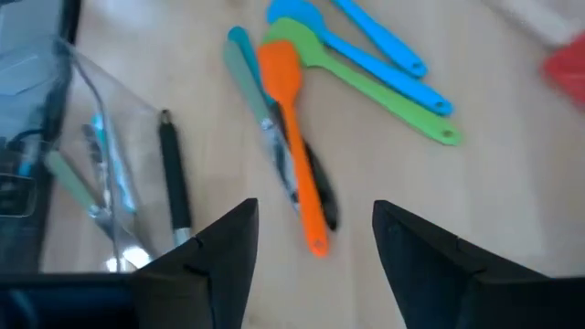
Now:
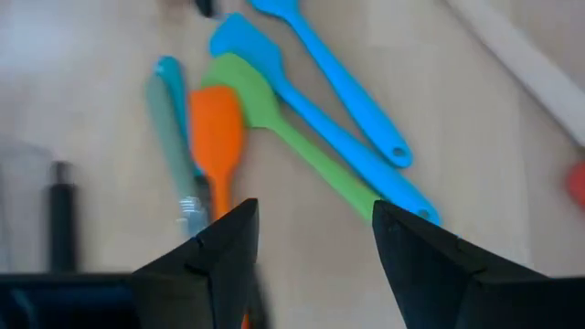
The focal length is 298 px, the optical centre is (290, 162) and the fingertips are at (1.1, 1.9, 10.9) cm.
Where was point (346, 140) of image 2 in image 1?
[379, 64]
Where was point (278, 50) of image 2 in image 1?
[318, 10]
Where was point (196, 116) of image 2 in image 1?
[264, 63]
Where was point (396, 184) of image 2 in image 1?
[419, 89]
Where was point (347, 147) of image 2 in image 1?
[379, 69]
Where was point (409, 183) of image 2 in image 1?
[428, 87]
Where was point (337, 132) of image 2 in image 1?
[370, 59]
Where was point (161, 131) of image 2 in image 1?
[239, 78]
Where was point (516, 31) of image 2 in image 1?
out of view
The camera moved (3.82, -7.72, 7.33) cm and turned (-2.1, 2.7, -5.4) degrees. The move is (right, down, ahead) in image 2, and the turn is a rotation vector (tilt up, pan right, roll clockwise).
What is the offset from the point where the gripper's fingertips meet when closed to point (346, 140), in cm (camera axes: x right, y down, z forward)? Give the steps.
Match in image 1: (379, 64)
Lens distortion: small
Without the rotation = (379, 64) rotated by (2.1, -2.7, 5.4) degrees = (374, 61)
Disparity in y = 61 - 140 = -79 px
Pixels from centre = 61 - 162 = -101 px
Depth = (focal length * move down - pixels from centre * move ahead) / disparity = (298 * (-7.72) - (-101) * 7.33) / (-79) = (-2300.56 - (-740.33)) / (-79) = -1560.23 / (-79) = 19.7 cm
Right of the camera = (x - centre x) * depth / focal length = (346 - 290) * 19.7 / 298 = 3.7 cm
Down from the camera = (y - centre y) * depth / focal length = (140 - 162) * 19.7 / 298 = -1.5 cm
From the fingertips = (right, down, depth) - fingertips = (3.7, -1.5, 19.7) - (1.1, 1.9, 10.9) = (2.6, -3.4, 8.8) cm
Would the fingertips close on that exact spot? no
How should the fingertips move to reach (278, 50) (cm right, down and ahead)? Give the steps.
Match in image 1: (318, 10)
Lens distortion: small
Without the rotation = (318, 10) rotated by (2.1, -2.7, 5.4) degrees = (319, -1)
Disparity in y = -1 - 50 = -51 px
Pixels from centre = -1 - 162 = -163 px
Depth = (focal length * move down - pixels from centre * move ahead) / disparity = (298 * (-7.72) - (-163) * 7.33) / (-51) = (-2300.56 - (-1194.79)) / (-51) = -1105.77 / (-51) = 21.7 cm
Right of the camera = (x - centre x) * depth / focal length = (278 - 290) * 21.7 / 298 = -0.9 cm
Down from the camera = (y - centre y) * depth / focal length = (50 - 162) * 21.7 / 298 = -8.2 cm
From the fingertips = (right, down, depth) - fingertips = (-0.9, -8.2, 21.7) - (1.1, 1.9, 10.9) = (-2.0, -10.1, 10.8) cm
Would the fingertips close on that exact spot? no
